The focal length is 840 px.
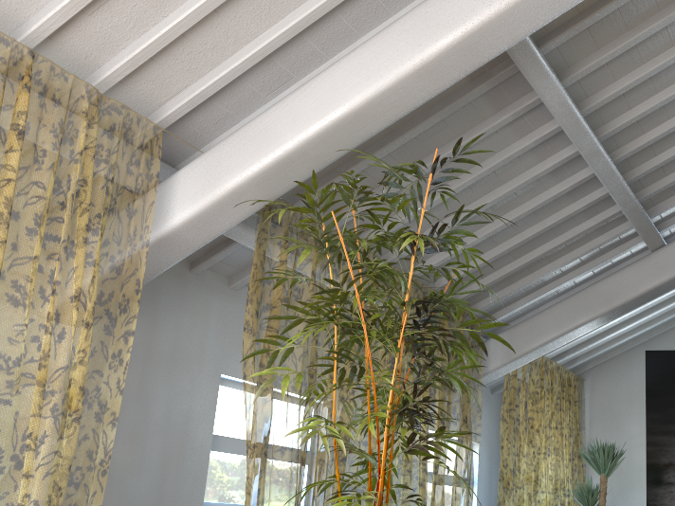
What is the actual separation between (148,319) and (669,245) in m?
4.59

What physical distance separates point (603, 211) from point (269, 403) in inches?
454

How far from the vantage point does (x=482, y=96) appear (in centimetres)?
517

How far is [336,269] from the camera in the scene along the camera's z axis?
959cm

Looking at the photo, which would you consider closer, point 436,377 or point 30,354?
point 436,377

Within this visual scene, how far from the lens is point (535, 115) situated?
5519 mm

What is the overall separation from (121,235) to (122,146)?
3.08 feet

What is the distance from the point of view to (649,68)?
17.6 ft

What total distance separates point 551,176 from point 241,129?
9.42ft

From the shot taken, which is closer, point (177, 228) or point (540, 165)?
point (177, 228)

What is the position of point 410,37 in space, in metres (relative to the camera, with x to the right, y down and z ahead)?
(0.34, -1.01, 3.91)

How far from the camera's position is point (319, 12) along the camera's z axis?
4.12 metres

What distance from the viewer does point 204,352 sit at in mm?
5854

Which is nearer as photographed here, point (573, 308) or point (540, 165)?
point (540, 165)

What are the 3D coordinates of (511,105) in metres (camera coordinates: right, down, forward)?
(1.11, -0.94, 5.33)

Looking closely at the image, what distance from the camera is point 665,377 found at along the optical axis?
8.53 m

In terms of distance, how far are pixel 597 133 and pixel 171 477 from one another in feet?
12.3

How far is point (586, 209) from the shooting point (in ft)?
22.7

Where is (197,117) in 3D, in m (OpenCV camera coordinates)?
(-0.75, -0.74, 4.59)

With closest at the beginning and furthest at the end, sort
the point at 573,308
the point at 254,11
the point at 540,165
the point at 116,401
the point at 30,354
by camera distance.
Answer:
the point at 254,11, the point at 540,165, the point at 573,308, the point at 116,401, the point at 30,354

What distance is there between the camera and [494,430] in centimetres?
1026

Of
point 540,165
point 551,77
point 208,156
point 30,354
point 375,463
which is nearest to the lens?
point 375,463

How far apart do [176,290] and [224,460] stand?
140 centimetres
